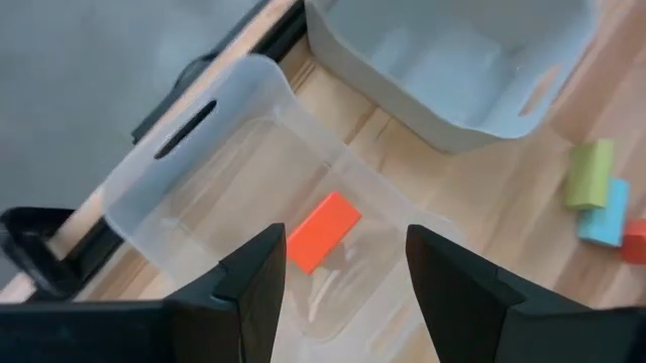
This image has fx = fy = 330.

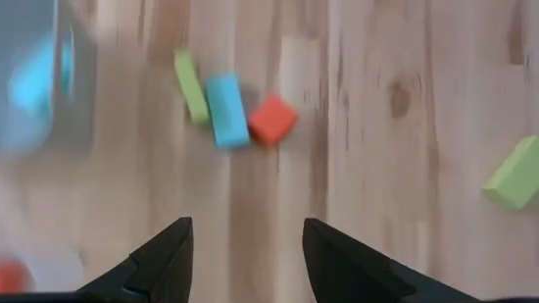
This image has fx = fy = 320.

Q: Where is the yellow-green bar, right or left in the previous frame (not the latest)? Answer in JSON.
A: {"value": "right"}
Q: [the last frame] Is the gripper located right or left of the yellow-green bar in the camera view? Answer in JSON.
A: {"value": "right"}
